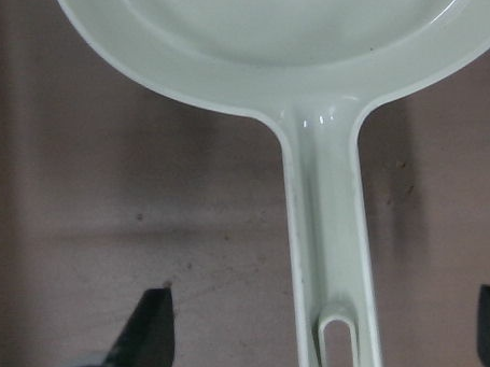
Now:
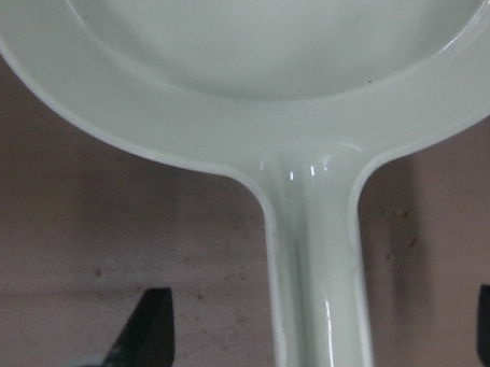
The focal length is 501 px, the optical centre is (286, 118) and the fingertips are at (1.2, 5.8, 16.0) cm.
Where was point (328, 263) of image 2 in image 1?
[334, 192]
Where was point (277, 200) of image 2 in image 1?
[293, 140]
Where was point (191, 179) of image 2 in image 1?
[220, 135]
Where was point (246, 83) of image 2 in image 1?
[266, 51]
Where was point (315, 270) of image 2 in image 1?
[323, 200]
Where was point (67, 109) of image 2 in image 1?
[122, 66]
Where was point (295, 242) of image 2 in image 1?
[307, 176]
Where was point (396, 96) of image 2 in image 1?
[393, 59]
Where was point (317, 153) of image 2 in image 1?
[325, 104]
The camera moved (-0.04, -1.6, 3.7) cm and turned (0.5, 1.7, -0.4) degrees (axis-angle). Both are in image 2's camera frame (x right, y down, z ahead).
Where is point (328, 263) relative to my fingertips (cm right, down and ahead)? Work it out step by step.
Same point in image 1: (334, 192)
Lens distortion: small
Without the rotation = (334, 192) rotated by (-0.5, -1.7, 0.4) degrees = (319, 197)
Parallax in y = 197 - 263 = -66 px
Pixels from centre = 197 - 118 = 79 px
Depth = (focal length · move down - pixels from centre · move ahead) / parallax = (501 · (-1.6) - 79 · 3.7) / (-66) = (-801.6 - 292.3) / (-66) = -1093.9 / (-66) = 16.6 cm
Right of the camera = (x - centre x) · depth / focal length = (328 - 286) · 16.6 / 501 = 1.4 cm
Down from the camera = (y - centre y) · depth / focal length = (263 - 118) · 16.6 / 501 = 4.8 cm
From the fingertips = (right, down, depth) - fingertips = (1.4, 4.8, 16.6) - (1.2, 5.8, 16.0) = (0.2, -1.0, 0.6) cm
Is that point where the fingertips would close? maybe
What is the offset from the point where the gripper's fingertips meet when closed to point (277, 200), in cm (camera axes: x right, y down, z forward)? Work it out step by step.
Same point in image 1: (293, 140)
Lens distortion: small
Without the rotation = (293, 140) rotated by (-0.5, -1.7, 0.4) degrees = (278, 144)
Parallax in y = 144 - 200 = -56 px
Pixels from centre = 144 - 118 = 26 px
Depth = (focal length · move down - pixels from centre · move ahead) / parallax = (501 · (-1.6) - 26 · 3.7) / (-56) = (-801.6 - 96.2) / (-56) = -897.8 / (-56) = 16.0 cm
Right of the camera = (x - centre x) · depth / focal length = (277 - 286) · 16.0 / 501 = -0.3 cm
Down from the camera = (y - centre y) · depth / focal length = (200 - 118) · 16.0 / 501 = 2.6 cm
From the fingertips = (right, down, depth) - fingertips = (-0.3, 2.6, 16.0) - (1.2, 5.8, 16.0) = (-1.5, -3.2, 0.0) cm
Is that point where the fingertips would close? no
